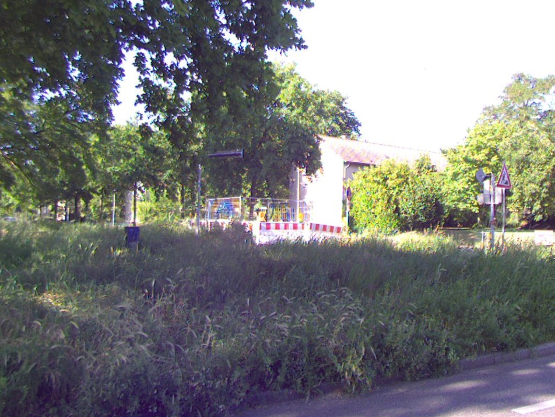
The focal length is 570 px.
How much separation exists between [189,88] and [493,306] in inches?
181

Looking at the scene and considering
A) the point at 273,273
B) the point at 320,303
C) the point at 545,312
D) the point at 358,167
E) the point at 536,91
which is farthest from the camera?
the point at 536,91

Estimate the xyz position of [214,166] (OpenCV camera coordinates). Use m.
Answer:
(-3.59, -2.33, 32.90)

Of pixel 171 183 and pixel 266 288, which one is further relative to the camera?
pixel 171 183

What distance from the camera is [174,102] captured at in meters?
7.71

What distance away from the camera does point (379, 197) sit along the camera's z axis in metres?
46.9

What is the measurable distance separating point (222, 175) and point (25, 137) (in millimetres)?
10626

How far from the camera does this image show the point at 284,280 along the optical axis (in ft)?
24.5

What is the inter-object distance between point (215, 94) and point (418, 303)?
349 cm

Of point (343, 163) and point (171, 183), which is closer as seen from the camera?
point (171, 183)

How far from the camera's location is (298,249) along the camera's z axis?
8.95 meters

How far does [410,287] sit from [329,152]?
52.5 meters

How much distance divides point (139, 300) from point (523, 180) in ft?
102

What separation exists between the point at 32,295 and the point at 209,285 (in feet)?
6.97

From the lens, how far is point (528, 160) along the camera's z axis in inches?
1267

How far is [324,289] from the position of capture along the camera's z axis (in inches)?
309

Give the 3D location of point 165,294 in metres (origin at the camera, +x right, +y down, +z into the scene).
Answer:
(-1.16, 0.85, 5.93)

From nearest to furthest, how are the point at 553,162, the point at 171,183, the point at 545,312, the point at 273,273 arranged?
the point at 545,312
the point at 273,273
the point at 553,162
the point at 171,183

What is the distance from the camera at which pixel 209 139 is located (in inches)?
1256

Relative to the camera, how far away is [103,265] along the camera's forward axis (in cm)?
892

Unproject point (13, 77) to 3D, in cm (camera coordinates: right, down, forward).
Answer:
(-351, -166, 764)

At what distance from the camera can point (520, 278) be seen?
25.4ft

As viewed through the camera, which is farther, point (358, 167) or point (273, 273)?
point (358, 167)
